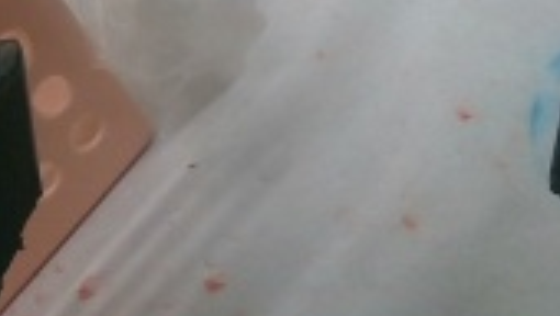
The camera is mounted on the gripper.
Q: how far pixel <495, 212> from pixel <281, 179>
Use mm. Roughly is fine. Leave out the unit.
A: 49
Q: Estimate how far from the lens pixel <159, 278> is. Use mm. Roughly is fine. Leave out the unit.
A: 166
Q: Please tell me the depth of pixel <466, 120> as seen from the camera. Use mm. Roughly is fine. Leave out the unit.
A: 164
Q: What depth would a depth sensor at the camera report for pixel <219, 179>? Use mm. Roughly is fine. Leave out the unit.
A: 175
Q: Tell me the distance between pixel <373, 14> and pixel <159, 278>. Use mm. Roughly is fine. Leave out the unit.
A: 86
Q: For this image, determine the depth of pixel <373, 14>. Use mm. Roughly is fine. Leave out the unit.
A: 187
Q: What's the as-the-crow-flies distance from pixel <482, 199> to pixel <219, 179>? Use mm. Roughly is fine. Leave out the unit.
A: 62
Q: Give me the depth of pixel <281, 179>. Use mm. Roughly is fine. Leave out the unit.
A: 170
